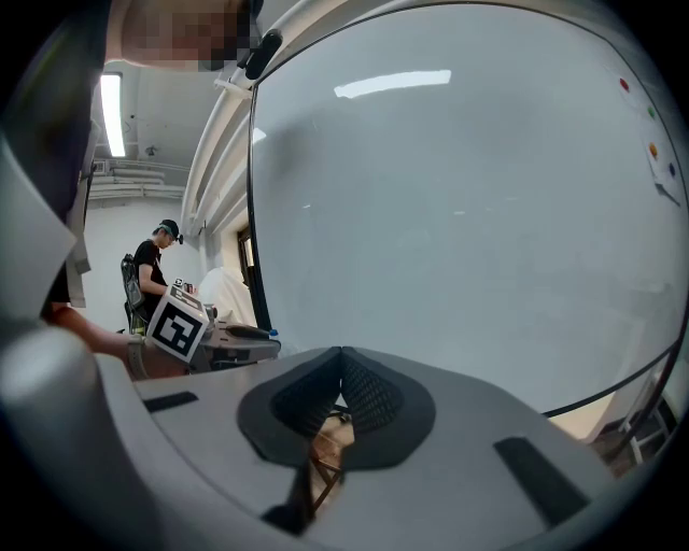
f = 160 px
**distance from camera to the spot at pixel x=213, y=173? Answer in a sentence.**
Its depth is about 103.9 centimeters.

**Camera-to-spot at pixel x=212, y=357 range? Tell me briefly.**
About 17.0 centimeters.

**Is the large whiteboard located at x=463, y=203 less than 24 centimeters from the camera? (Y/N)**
Y

